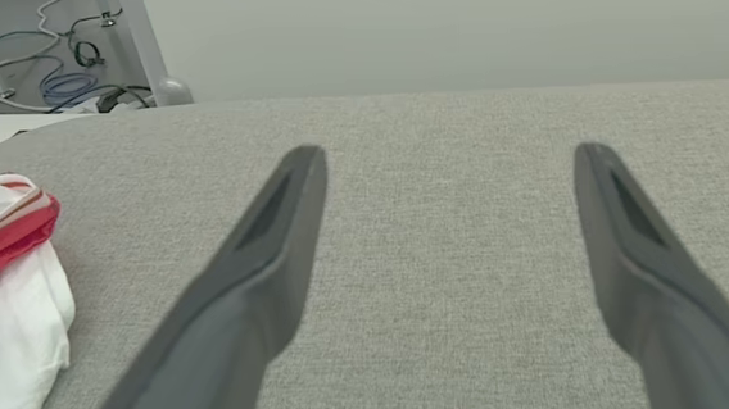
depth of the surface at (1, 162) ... 18.4 inches
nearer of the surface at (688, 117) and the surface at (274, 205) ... the surface at (274, 205)
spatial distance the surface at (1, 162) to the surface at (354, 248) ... 11.6 inches
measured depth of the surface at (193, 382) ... 2.8 inches
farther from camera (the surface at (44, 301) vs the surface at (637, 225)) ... the surface at (44, 301)
